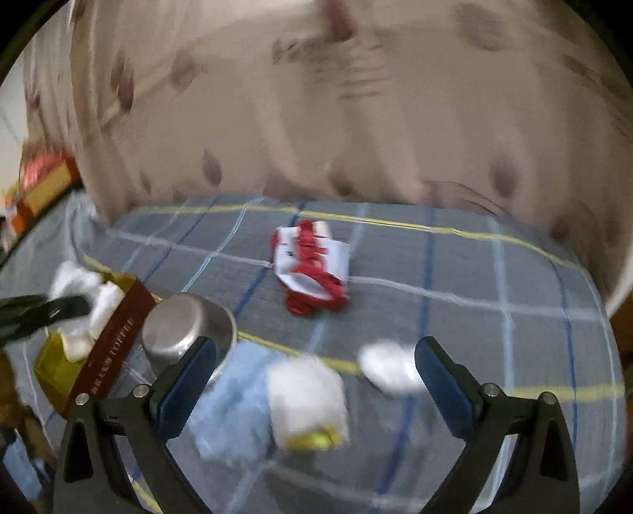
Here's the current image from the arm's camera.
Which sits closer to the camera, point (229,240) or point (282,328), in this frame? point (282,328)
Which sits closer to the camera, point (289,279) or point (335,394), in this frame? point (335,394)
Which sits closer to the camera, point (175,246) or point (482,271), in this frame? point (482,271)
Find the distance between point (354,156) and the camera. Say it as you would aloud. thirty-four centimetres
